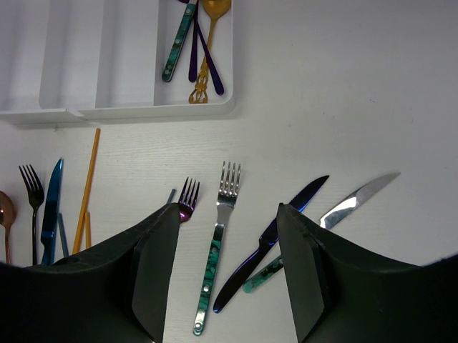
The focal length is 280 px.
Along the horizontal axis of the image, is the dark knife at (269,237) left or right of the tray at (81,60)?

right

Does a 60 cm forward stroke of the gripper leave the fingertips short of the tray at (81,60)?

No.

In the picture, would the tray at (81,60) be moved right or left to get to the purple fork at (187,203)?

right

